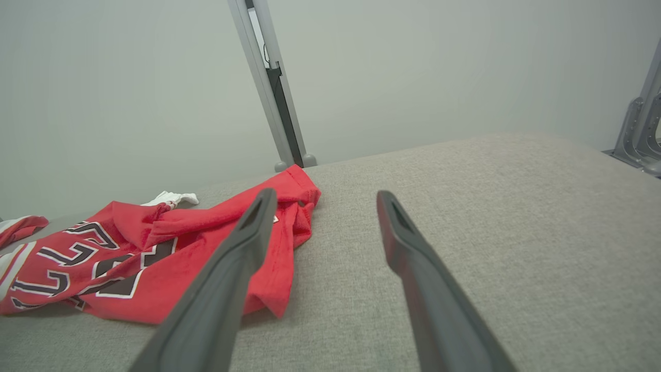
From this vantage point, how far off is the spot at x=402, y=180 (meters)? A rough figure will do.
0.31 m

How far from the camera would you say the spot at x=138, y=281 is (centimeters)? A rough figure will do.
20 cm

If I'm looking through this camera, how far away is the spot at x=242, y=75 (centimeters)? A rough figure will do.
62 cm

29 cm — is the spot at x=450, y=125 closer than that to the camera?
nope

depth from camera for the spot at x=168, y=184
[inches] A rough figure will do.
30 in

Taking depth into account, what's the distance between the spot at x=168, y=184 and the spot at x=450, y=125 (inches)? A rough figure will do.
34 in

